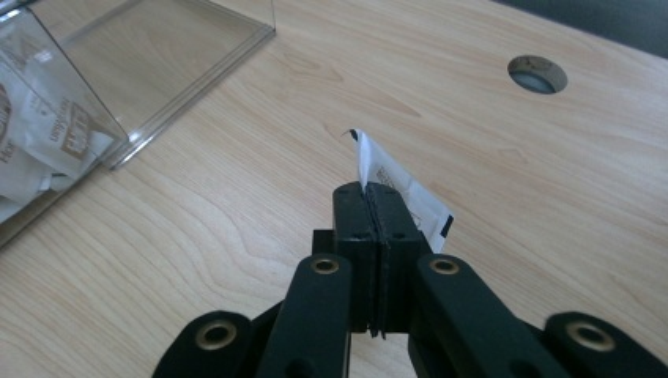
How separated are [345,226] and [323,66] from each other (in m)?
0.237

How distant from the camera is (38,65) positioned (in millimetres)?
169

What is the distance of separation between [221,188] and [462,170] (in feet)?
0.548

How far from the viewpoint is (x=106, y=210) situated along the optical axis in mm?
222

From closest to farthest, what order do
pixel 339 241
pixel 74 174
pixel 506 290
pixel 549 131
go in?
pixel 339 241 → pixel 506 290 → pixel 74 174 → pixel 549 131

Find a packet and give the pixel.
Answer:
[405,196]

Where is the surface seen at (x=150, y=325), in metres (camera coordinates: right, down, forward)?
(-0.100, 0.075, 0.186)

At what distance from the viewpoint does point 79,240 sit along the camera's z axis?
21.1cm

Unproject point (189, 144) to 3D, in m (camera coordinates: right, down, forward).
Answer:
(-0.105, -0.033, 0.251)

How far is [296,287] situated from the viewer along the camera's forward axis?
6.7 centimetres

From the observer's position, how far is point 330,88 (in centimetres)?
28.2

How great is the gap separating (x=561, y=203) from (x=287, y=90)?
0.712 ft

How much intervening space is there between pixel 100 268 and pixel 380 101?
22.4 centimetres

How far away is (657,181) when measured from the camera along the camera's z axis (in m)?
0.238

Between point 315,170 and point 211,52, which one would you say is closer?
point 315,170

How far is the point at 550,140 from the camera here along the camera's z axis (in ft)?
0.839

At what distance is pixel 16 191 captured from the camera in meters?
0.196

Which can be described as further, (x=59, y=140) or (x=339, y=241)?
(x=59, y=140)
